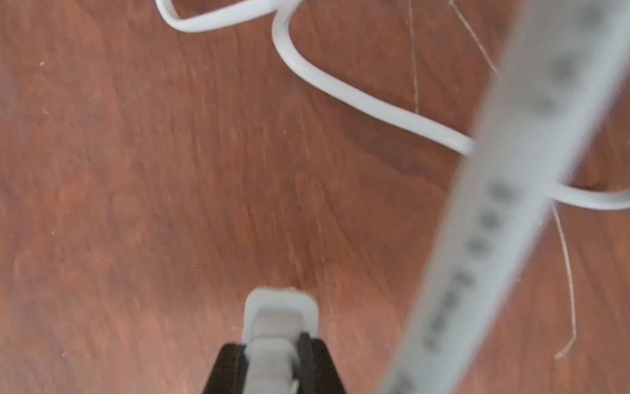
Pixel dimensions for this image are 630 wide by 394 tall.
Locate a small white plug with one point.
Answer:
(281, 313)

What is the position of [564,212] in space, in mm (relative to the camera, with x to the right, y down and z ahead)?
(80, 4, 143)

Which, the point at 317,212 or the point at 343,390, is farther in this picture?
the point at 317,212

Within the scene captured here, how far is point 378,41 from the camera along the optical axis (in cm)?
13.6

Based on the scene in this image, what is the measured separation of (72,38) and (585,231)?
183 millimetres

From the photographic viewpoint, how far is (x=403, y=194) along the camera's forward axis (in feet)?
0.462

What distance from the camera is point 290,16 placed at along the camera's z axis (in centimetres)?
13.4

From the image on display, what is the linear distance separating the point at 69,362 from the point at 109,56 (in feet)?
0.322

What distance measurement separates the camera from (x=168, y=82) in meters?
0.134

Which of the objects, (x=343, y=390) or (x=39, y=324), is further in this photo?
(x=39, y=324)

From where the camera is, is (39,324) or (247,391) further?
(39,324)

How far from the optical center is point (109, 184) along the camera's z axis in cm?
13.6

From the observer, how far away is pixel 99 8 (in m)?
0.131

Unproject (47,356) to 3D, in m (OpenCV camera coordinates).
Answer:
(-0.092, 0.050, 0.141)

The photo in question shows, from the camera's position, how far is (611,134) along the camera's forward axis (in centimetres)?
14.2

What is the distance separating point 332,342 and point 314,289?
1.7 cm

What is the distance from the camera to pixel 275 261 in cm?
14.1

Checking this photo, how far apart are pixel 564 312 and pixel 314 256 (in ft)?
0.270
